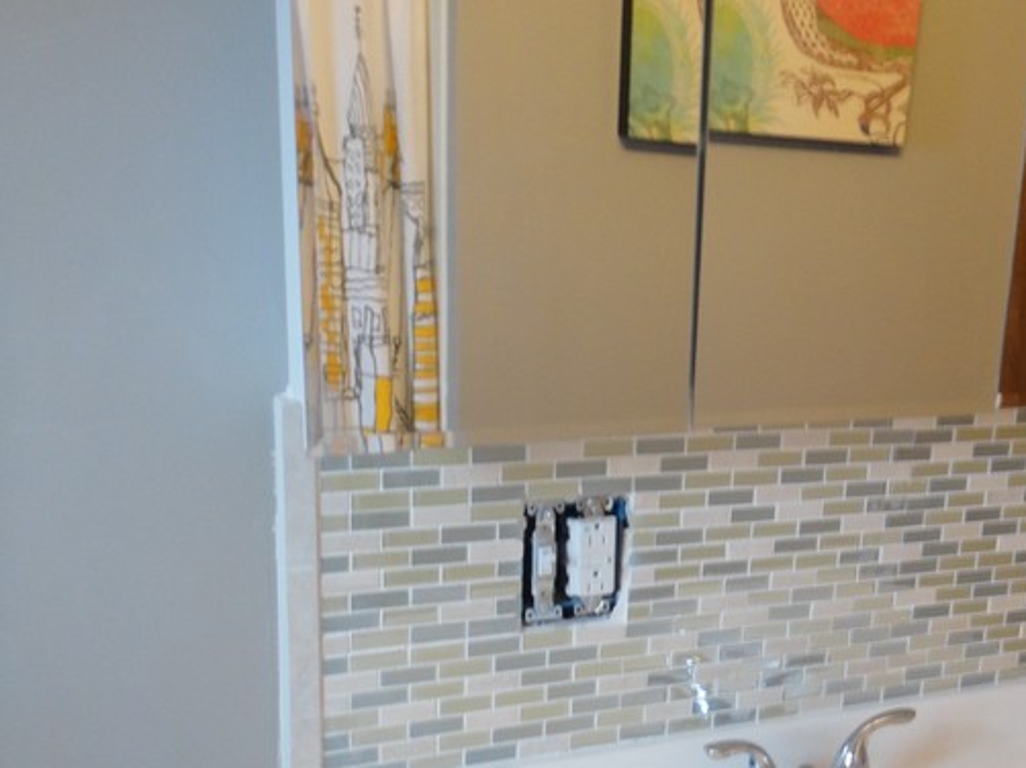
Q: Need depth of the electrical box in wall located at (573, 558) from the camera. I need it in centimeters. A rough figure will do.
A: 206 cm
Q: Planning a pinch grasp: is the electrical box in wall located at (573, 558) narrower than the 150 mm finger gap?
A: yes
